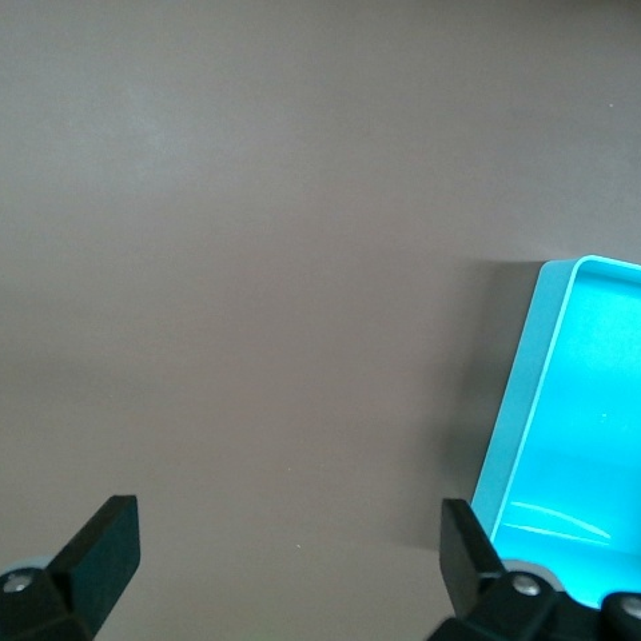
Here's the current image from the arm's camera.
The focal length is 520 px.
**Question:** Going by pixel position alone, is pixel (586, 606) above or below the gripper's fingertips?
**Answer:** below

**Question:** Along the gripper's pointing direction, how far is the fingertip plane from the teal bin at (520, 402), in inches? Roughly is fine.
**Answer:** 12

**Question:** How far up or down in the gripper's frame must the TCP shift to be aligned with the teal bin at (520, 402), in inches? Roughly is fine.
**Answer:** down 2

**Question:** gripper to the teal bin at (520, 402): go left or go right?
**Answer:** right

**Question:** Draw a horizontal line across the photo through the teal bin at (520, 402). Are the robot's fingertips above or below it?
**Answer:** below

